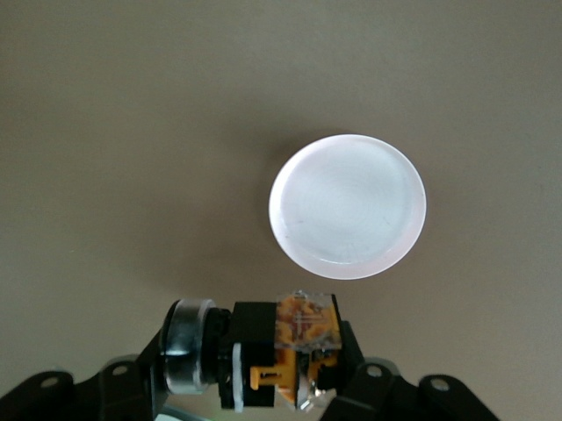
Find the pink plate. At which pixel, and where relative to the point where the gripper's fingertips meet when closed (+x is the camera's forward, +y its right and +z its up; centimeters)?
(347, 206), offset (25.7, 9.0, 6.6)

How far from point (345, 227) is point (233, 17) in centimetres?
27.2

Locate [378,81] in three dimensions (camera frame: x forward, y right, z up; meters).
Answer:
(0.370, 0.104, 0.143)

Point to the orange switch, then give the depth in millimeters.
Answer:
(299, 352), 116 millimeters

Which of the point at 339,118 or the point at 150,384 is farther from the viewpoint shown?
the point at 339,118

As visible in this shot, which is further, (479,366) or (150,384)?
(479,366)

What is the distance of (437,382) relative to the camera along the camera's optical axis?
102 millimetres

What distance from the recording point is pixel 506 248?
0.421 metres

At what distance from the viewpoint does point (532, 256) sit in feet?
1.382

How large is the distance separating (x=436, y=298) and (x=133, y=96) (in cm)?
46.4

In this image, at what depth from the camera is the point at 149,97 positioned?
15.76 inches

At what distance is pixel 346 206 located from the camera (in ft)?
1.380

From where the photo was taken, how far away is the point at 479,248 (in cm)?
42.5

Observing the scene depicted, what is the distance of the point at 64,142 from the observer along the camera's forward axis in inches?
16.95

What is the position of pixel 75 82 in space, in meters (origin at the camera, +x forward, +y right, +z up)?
(0.402, -0.249, 0.155)

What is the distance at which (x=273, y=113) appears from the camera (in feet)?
1.290

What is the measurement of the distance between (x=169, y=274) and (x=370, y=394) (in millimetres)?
430

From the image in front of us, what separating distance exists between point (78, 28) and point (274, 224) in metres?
0.317

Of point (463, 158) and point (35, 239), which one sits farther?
point (35, 239)
